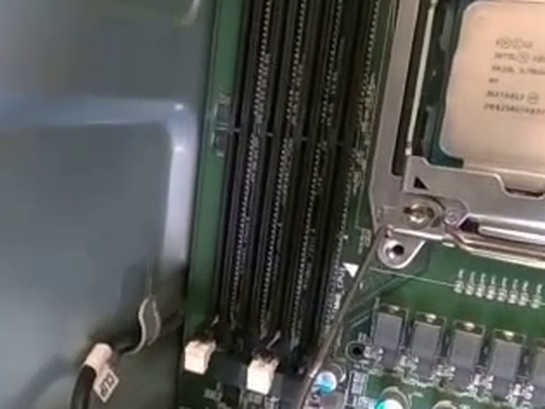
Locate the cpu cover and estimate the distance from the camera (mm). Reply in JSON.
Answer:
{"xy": [416, 82], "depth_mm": 184}

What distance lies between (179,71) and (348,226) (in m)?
0.065

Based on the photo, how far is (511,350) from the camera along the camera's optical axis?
0.182 meters

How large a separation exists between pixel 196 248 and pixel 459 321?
81 millimetres

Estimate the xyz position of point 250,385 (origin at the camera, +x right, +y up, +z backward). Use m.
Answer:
(-0.007, -0.052, -0.194)

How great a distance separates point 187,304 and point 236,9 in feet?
0.297

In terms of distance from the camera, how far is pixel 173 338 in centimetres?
21.6

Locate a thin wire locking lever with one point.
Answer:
(307,387)

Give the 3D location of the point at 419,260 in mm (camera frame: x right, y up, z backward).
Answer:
(40, -16, -193)

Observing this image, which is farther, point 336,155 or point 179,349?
point 179,349

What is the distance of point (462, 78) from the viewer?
17.7 cm

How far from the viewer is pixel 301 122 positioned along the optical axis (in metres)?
0.194

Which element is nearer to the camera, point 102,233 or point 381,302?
point 102,233

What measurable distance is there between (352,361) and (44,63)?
121mm

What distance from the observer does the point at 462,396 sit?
19.3 cm

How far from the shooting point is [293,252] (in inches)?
7.97

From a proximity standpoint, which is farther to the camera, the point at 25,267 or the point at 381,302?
the point at 381,302

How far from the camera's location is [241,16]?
0.200 metres

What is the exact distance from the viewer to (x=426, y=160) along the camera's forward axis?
183 millimetres
